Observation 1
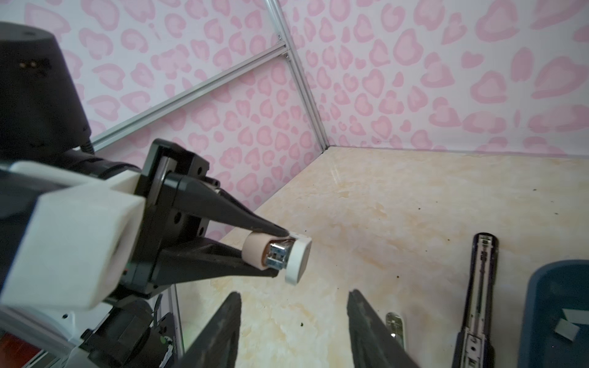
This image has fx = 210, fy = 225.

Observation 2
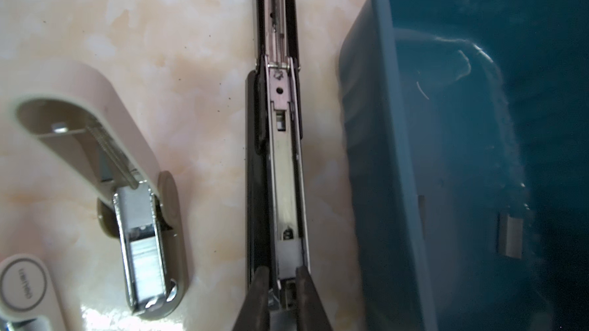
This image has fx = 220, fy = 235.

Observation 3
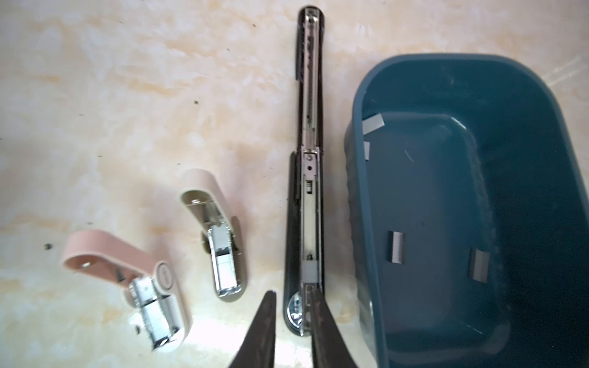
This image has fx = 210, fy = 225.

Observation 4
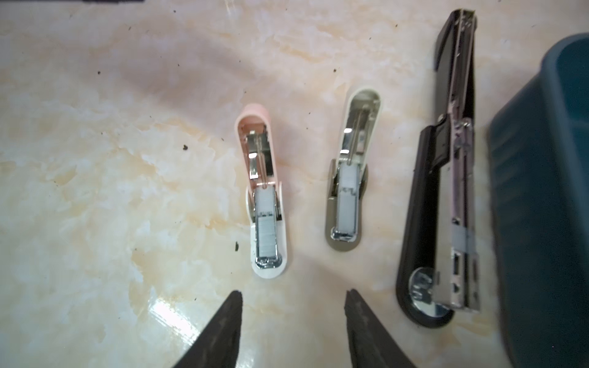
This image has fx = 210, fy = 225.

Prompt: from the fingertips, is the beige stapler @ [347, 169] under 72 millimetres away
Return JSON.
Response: {"answer": false}

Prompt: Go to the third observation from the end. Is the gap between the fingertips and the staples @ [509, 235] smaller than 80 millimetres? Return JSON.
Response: {"answer": false}

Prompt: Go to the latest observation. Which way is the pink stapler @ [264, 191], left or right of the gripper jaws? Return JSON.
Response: {"answer": "left"}

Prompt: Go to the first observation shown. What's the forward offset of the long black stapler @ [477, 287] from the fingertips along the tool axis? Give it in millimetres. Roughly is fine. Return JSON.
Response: {"answer_mm": 110}

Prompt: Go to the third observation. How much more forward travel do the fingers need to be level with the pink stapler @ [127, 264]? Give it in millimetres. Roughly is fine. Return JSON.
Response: {"answer_mm": 40}

